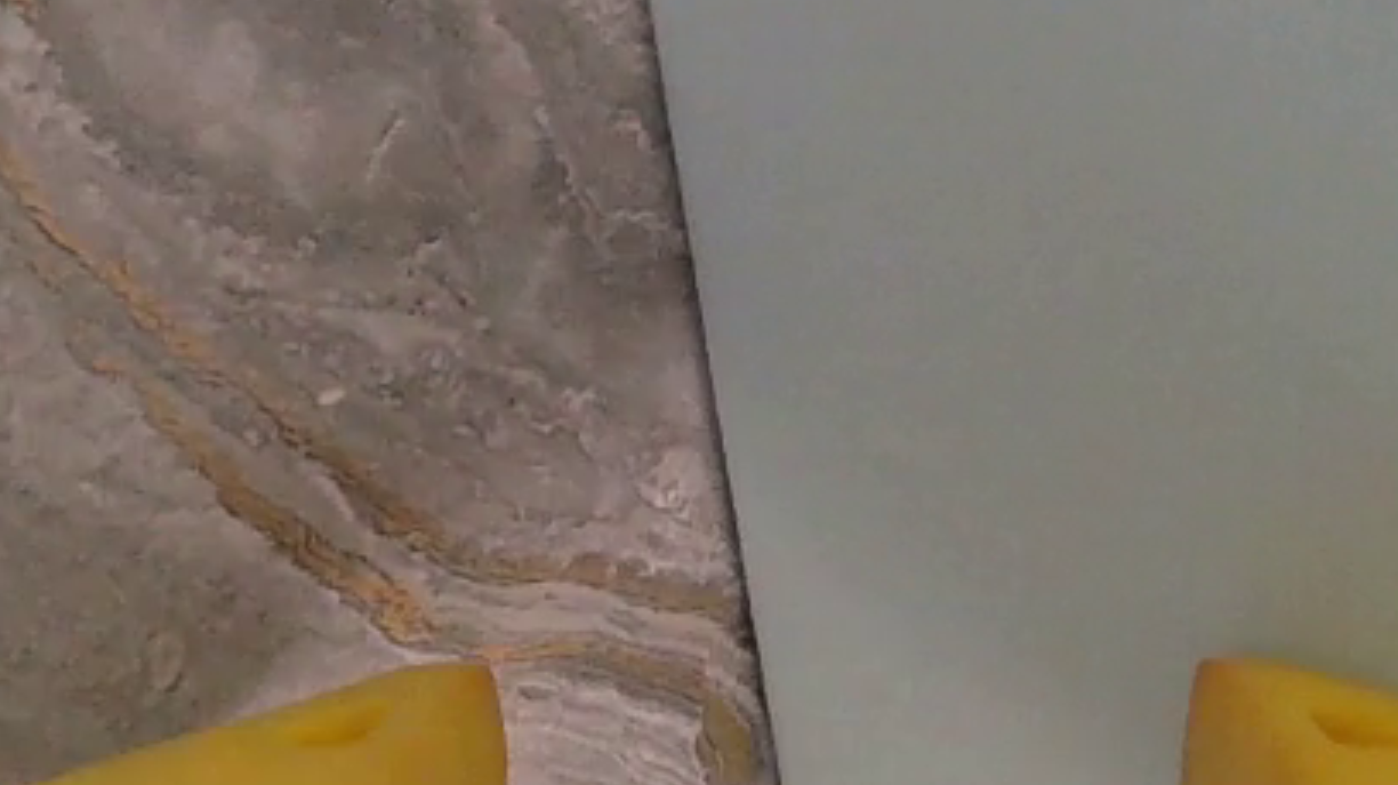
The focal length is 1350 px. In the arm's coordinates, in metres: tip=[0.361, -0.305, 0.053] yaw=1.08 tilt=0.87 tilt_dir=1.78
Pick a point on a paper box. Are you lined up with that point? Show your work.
Paper box: pixel (1286, 97)
Spot straight below the gripper: (575, 651)
Error right in the picture ≈ 0.014 m
Error up in the picture ≈ 0.043 m
Picture right, in the arm's axes = (cos(yaw), sin(yaw)) = (cos(1.08), sin(1.08)) = (0.471, 0.882)
Picture up, in the arm's axes = (-sin(yaw), cos(yaw)) = (-0.882, 0.471)
Move = error right * picture right + error up * picture up = 0.014 * (0.471, 0.882) + 0.043 * (-0.882, 0.471) = (-0.031, 0.033) m
New position = tip + move = (0.361, -0.305) + (-0.031, 0.033) = (0.330, -0.272) m
Distance to move = sqrt((-0.031)^2 + 0.033^2) = 0.045 m
Lined up (within 0.02 m)? 0.045 >= 0.02, so no
